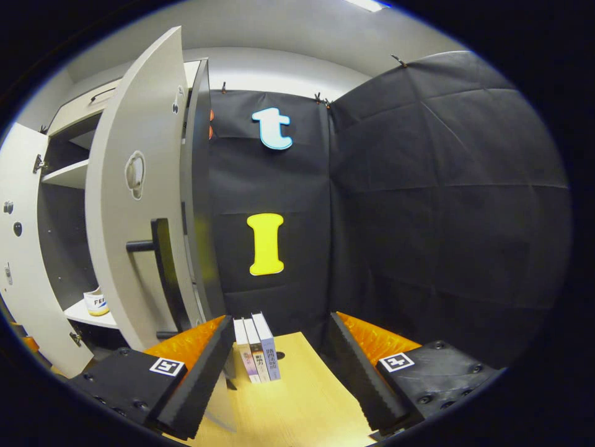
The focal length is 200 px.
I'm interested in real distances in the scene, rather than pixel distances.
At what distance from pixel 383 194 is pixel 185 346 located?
0.762m

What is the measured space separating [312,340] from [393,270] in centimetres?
77.0

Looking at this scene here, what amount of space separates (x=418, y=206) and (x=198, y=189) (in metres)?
0.629

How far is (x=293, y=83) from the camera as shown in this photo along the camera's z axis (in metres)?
0.935

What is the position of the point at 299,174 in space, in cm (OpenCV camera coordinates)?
(1.1, -27.1, 94.7)

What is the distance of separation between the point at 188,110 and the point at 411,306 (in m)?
0.902

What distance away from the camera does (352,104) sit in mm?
779

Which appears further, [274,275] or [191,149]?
[274,275]

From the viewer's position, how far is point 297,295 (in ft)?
3.179

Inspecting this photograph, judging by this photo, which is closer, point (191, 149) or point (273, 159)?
point (191, 149)

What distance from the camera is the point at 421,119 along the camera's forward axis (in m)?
0.472

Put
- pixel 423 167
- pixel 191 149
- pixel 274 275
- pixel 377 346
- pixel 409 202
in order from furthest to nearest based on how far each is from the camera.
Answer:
pixel 274 275
pixel 409 202
pixel 423 167
pixel 191 149
pixel 377 346

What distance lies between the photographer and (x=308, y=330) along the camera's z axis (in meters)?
1.015

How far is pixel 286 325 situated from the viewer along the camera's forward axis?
0.946 metres

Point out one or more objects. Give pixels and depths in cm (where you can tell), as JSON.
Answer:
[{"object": "books", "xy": [255, 347], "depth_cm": 42.5}, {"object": "counter", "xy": [302, 403]}]

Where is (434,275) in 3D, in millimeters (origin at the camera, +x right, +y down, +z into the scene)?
(432, 178, 488)

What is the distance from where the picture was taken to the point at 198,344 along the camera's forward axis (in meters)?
0.084

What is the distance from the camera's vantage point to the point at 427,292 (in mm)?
501
